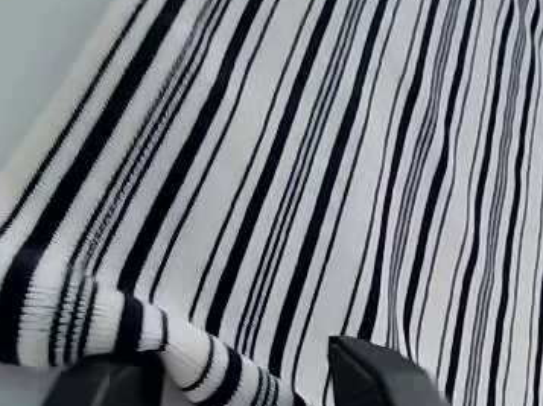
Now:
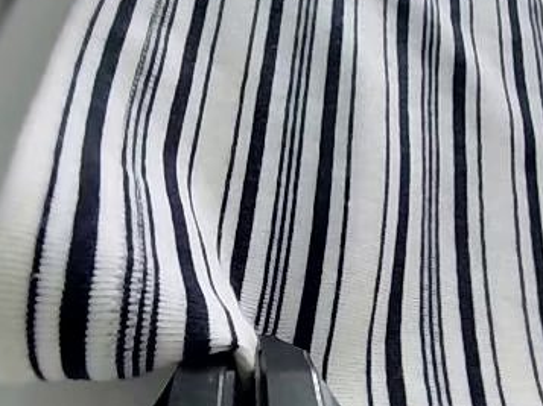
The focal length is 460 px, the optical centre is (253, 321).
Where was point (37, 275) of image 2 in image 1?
moved
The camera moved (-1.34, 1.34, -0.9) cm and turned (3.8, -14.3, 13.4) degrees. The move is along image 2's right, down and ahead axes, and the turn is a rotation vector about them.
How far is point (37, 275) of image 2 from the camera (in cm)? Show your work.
Same point in image 1: it moved, so can't triangulate
Depth ≈ 7.4 cm
